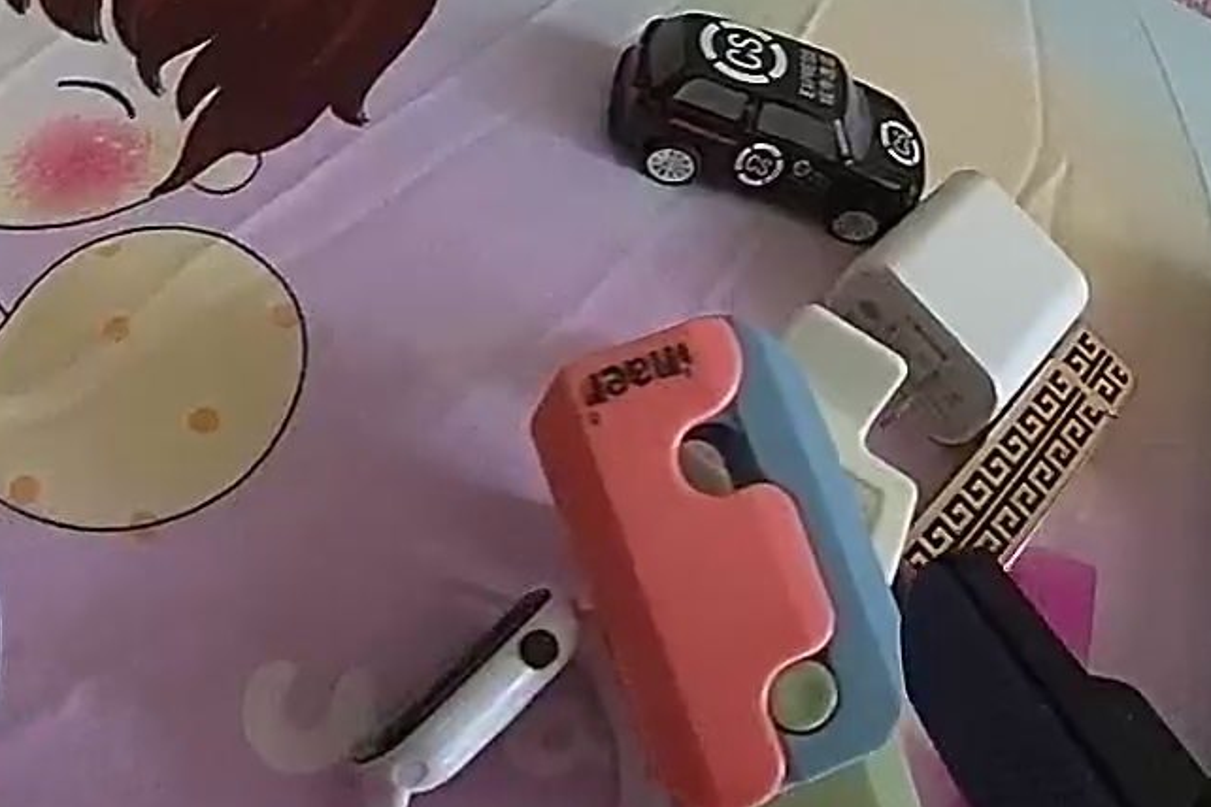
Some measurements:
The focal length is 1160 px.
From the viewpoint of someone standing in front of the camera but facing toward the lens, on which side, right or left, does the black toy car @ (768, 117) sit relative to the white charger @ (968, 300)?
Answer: right
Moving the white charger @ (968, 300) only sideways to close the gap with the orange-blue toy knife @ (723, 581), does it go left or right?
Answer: left
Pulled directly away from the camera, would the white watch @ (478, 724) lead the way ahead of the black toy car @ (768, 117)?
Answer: no
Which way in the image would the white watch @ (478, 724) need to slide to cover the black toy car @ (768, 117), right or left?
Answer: right
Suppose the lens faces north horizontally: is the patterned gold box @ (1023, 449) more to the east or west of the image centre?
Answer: east
